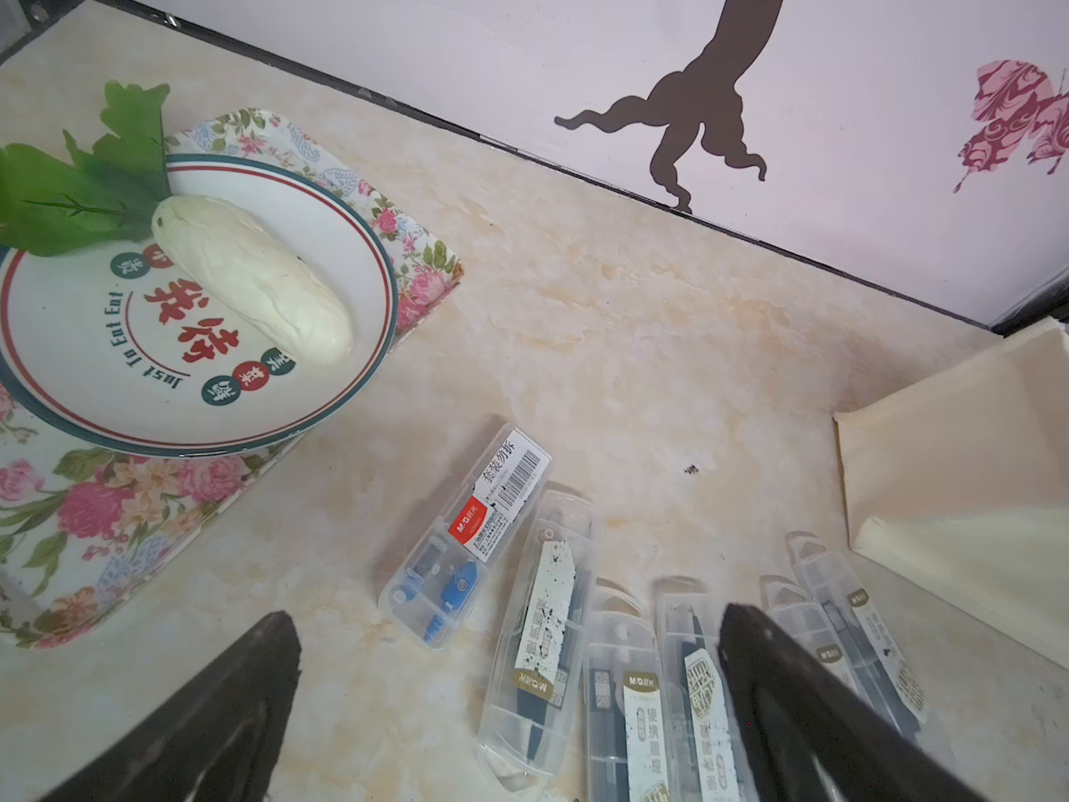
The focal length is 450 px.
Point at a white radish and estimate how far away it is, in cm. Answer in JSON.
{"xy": [254, 279], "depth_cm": 23.5}
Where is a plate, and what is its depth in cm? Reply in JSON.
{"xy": [86, 363], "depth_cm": 22.7}
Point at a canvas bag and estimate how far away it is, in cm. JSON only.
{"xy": [984, 488], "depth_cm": 29.9}
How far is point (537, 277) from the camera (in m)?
0.38
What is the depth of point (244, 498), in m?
0.23
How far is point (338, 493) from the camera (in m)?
0.25
